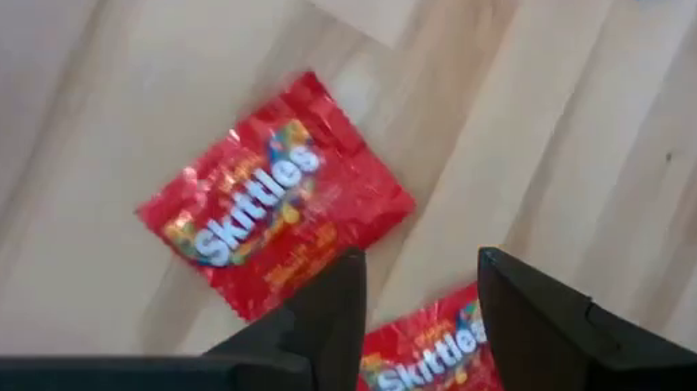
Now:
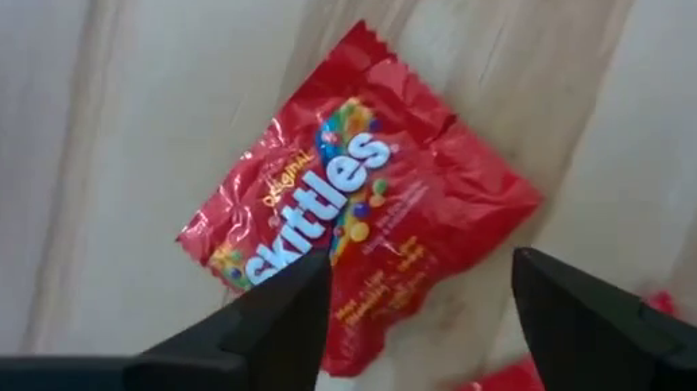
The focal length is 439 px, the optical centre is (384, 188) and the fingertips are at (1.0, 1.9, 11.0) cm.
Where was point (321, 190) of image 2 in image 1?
[267, 183]
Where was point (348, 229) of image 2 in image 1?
[284, 214]
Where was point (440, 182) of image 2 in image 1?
[351, 187]
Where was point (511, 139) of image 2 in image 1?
[400, 165]
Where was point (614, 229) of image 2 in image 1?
[461, 231]
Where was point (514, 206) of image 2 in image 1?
[398, 210]
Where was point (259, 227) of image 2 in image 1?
[212, 207]
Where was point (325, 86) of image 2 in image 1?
[277, 109]
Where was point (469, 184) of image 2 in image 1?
[370, 191]
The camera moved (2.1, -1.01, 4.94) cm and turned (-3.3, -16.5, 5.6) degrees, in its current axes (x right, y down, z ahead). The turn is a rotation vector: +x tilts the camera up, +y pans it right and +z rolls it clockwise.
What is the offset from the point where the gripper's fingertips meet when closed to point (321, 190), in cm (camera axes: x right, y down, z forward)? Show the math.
Same point in image 1: (267, 183)
Lens distortion: small
Corrected for the turn = (267, 183) rotated by (3.3, 16.5, -5.6) degrees = (395, 163)
Shift in x = 395 − 321 = 74 px
Pixels from centre = 395 − 384 = 11 px
Depth = (focal length × move right − pixels from centre × move ahead) ÷ shift = (439 × 2.1 − 11 × 4.94) ÷ 74 = (921.9 − 54.34) ÷ 74 = 867.56 ÷ 74 = 11.7 cm
Right of the camera = (x − centre x) × depth ÷ focal length = (321 − 384) × 11.7 ÷ 439 = -1.7 cm
Down from the camera = (y − centre y) × depth ÷ focal length = (190 − 188) × 11.7 ÷ 439 = 0.1 cm
Offset = (right, down, depth) − fingertips = (-1.7, 0.1, 11.7) − (1.0, 1.9, 11.0) = (-2.7, -1.8, 0.7) cm
Would the fingertips close on that exact spot? maybe
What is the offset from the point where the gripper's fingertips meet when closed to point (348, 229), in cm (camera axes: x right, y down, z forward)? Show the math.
Same point in image 1: (284, 214)
Lens distortion: small
Corrected for the turn = (284, 214) rotated by (3.3, 16.5, -5.6) degrees = (414, 192)
Shift in x = 414 − 348 = 66 px
Pixels from centre = 414 − 384 = 30 px
Depth = (focal length × move right − pixels from centre × move ahead) ÷ shift = (439 × 2.1 − 30 × 4.94) ÷ 66 = (921.9 − 148.2) ÷ 66 = 773.7 ÷ 66 = 11.7 cm
Right of the camera = (x − centre x) × depth ÷ focal length = (348 − 384) × 11.7 ÷ 439 = -1.0 cm
Down from the camera = (y − centre y) × depth ÷ focal length = (229 − 188) × 11.7 ÷ 439 = 1.1 cm
Offset = (right, down, depth) − fingertips = (-1.0, 1.1, 11.7) − (1.0, 1.9, 11.0) = (-2.0, -0.8, 0.7) cm
Would the fingertips close on that exact spot? maybe
